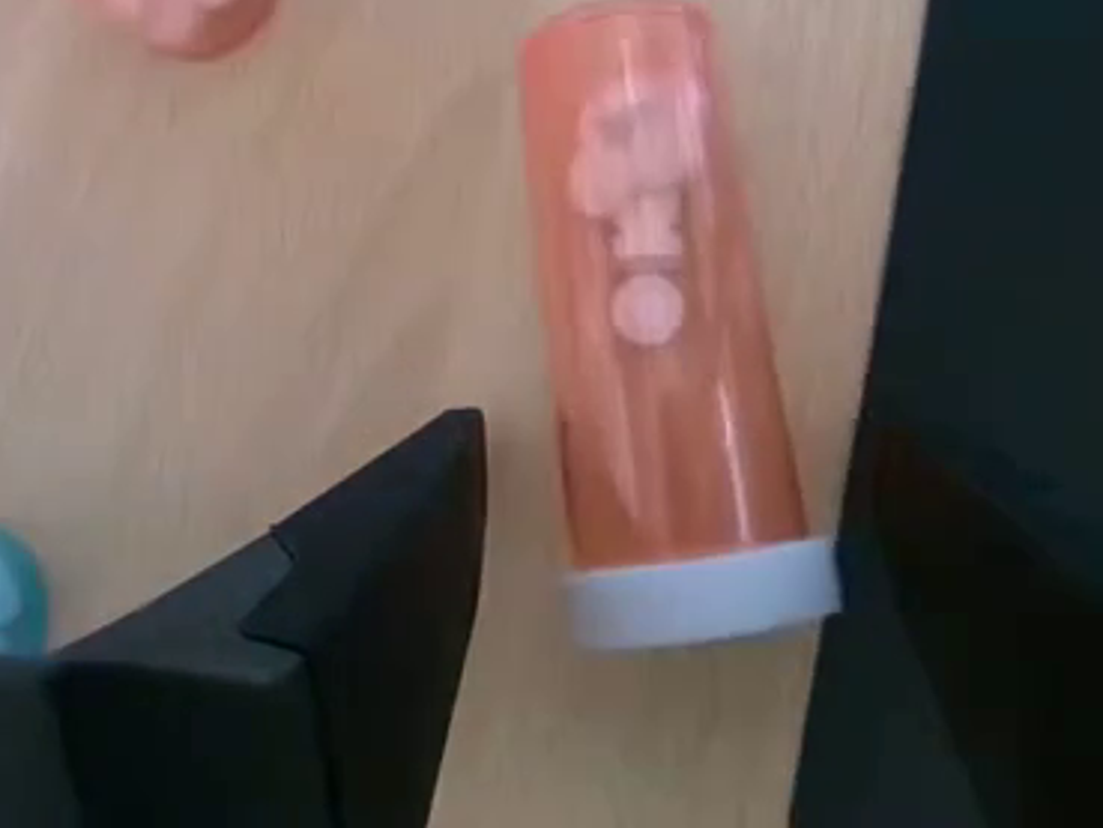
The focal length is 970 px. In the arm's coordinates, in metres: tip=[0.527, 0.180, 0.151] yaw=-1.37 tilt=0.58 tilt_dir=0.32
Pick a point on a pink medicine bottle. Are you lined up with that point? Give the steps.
Pink medicine bottle: pixel (656, 291)
Where the gripper would land: (683, 468)
Offset right in the image ≈ -0.002 m
Offset up in the image ≈ 0.019 m
Image right, in the arm's axes = (cos(yaw), sin(yaw)) = (cos(-1.37), sin(-1.37)) = (0.199, -0.980)
Image up, in the arm's axes = (-sin(yaw), cos(yaw)) = (0.980, 0.199)
Move = offset right × image right + offset up × image up = -0.002 × (0.199, -0.980) + 0.019 × (0.980, 0.199) = (0.018, 0.006) m
Goal = tip + move = (0.527, 0.180) + (0.018, 0.006) = (0.545, 0.186) m
Distance to move = √(0.018² + 0.006²) = 0.019 m
Lined up (within 0.02 m)? 0.019 < 0.02, so yes
